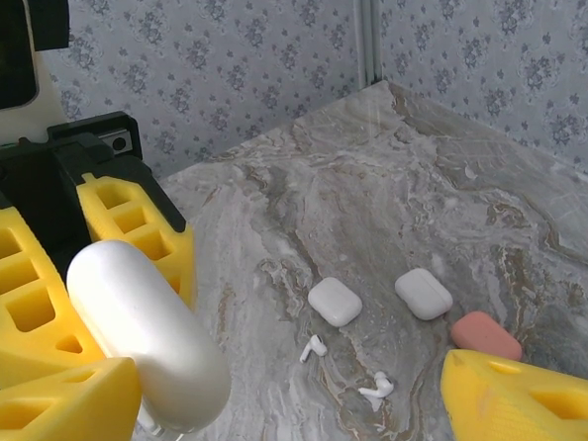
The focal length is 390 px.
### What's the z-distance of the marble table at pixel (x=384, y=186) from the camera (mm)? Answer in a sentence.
It's roughly 580 millimetres from the lens.

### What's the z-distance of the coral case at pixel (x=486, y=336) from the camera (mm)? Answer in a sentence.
It's roughly 368 millimetres from the lens.

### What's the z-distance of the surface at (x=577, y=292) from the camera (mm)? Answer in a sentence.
It's roughly 404 millimetres from the lens.

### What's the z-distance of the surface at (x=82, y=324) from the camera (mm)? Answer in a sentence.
It's roughly 107 millimetres from the lens.

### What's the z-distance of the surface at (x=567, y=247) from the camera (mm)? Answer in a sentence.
It's roughly 444 millimetres from the lens.

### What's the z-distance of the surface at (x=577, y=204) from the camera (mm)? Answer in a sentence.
It's roughly 488 millimetres from the lens.

